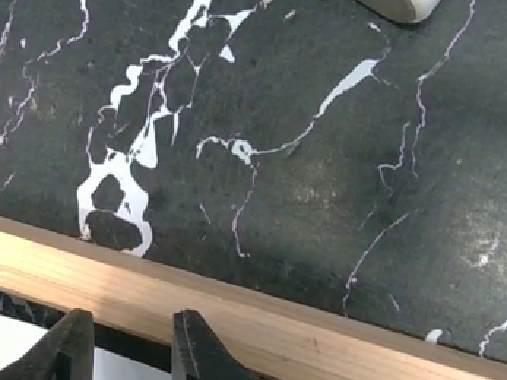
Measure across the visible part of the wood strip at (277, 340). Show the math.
Physical size ~ 1.8 cm
Edge pixels: (266, 374), (290, 302)
Size in pixels = sqrt((290 - 266)**2 + (374 - 302)**2) = 76 px
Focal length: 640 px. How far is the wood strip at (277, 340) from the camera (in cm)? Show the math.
Depth = focal length * physical size / size in pixels = 640 * 1.8 / 76 = 15.2 cm
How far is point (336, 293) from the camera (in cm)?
16.2
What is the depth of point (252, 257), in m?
0.169
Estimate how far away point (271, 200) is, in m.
0.166
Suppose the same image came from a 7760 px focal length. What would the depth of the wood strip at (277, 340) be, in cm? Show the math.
Depth = focal length * physical size / size in pixels = 7760 * 1.8 / 76 = 183.8 cm
